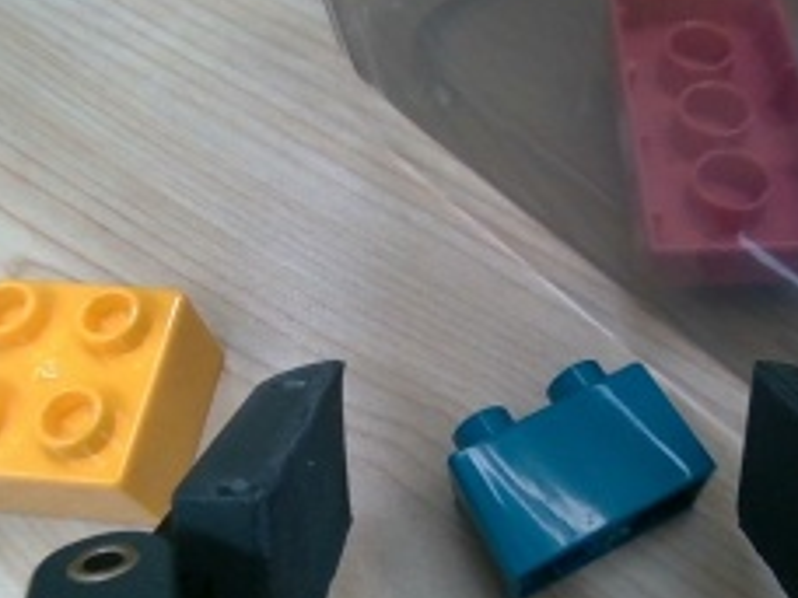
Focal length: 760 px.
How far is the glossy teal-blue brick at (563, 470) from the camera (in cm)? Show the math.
Real span ≈ 2.9 cm
Edges: (472, 520), (673, 412)
Apparent span = sqrt((673 - 472)^2 + (520 - 412)^2) = 228 px
Depth = focal length * real span / apparent span = 760 * 2.9 / 228 = 9.7 cm
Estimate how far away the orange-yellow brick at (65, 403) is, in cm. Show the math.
Real span ≈ 3.3 cm
Edges: (56, 511), (77, 285)
Apparent span = sqrt((77 - 56)^2 + (511 - 285)^2) = 227 px
Depth = focal length * real span / apparent span = 760 * 3.3 / 227 = 11.0 cm
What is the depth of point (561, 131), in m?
0.15
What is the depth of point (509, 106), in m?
0.15
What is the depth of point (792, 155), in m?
0.12
